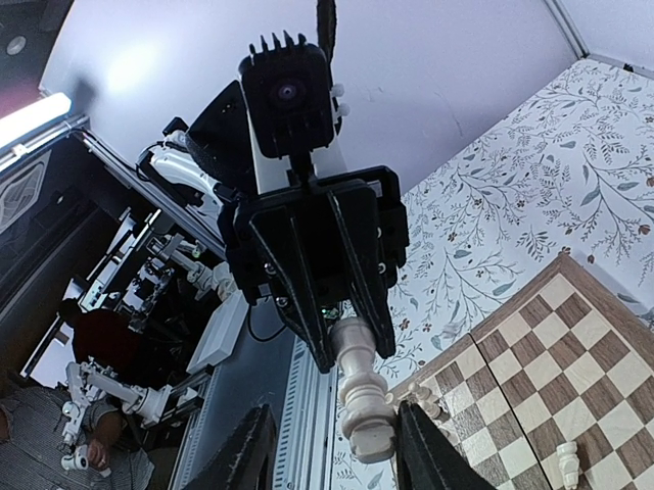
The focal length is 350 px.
Looking down the gripper's axis, how far ahead of the tips is the small pawn seen at x=566, y=451? Give it in centimeters. Round it.
Answer:
4 centimeters
To grab the small pawn seen at x=566, y=451, do I steer left or right?
Answer:
right
From the gripper's perspective, how far above or below its aim is the small pawn seen at x=566, y=451? Give it in centimeters. Round it.
Answer:
14 centimeters down
